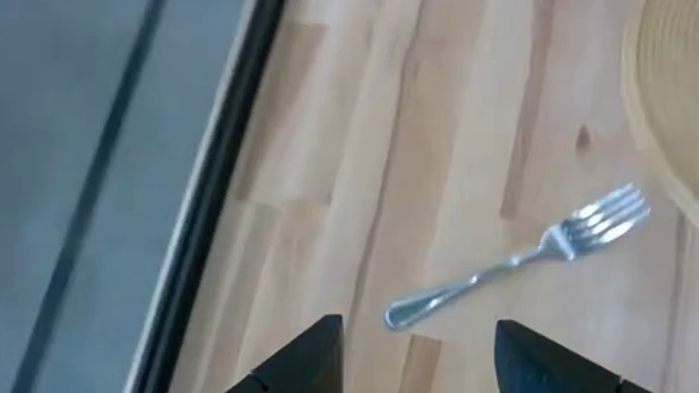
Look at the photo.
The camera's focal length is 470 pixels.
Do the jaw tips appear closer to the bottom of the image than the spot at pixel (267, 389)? no
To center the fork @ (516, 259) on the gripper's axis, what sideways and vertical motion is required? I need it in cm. 8.4 right, then 6.0 down
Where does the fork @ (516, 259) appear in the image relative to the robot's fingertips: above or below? above
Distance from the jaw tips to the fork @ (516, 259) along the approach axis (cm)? 21.5
